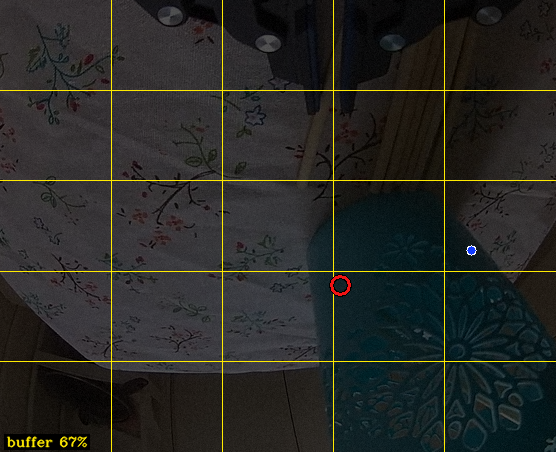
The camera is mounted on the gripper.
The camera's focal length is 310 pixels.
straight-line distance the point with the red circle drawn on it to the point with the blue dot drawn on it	65 mm.
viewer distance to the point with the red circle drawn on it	144 mm.
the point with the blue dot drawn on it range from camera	127 mm.
